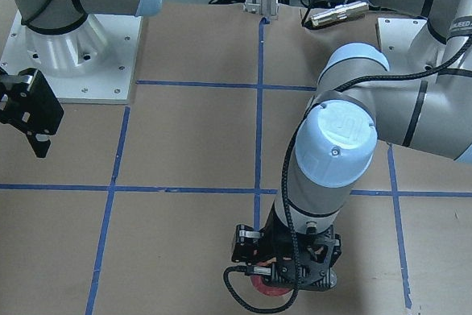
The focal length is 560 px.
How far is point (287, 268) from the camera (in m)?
0.64
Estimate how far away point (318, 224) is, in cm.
63.3
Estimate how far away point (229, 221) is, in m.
0.94
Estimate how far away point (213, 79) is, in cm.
109.5
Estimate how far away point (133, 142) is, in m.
1.01
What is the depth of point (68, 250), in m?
0.90
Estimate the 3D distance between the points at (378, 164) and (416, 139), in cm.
39.3
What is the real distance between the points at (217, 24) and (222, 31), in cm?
2.1
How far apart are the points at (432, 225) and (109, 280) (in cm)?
53.4
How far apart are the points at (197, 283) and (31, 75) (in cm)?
44.9
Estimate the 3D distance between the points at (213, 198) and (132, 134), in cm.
20.9
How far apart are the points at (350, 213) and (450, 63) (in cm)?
38.5
